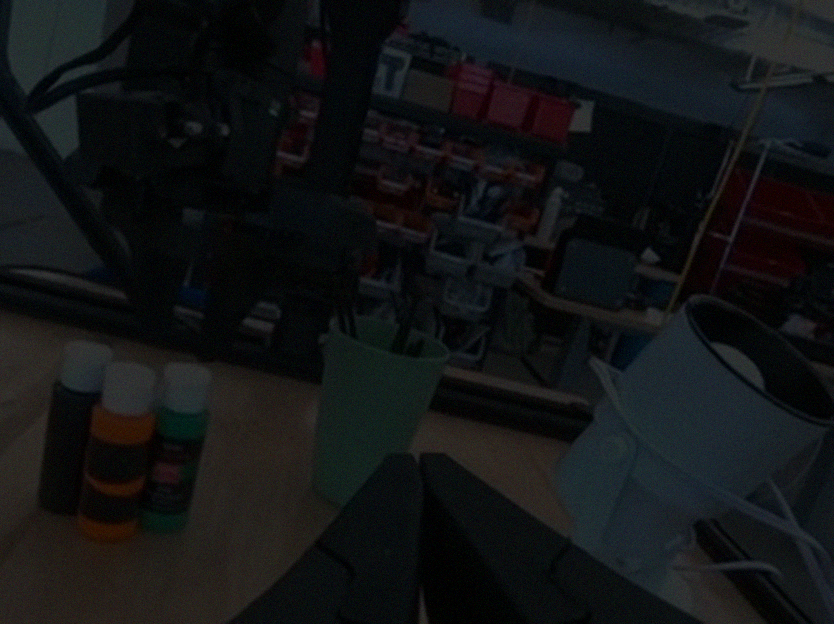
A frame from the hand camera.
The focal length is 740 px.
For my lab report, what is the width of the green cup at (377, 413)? 67 millimeters.
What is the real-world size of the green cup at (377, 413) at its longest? 135 millimeters.
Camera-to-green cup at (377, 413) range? 487 millimeters.
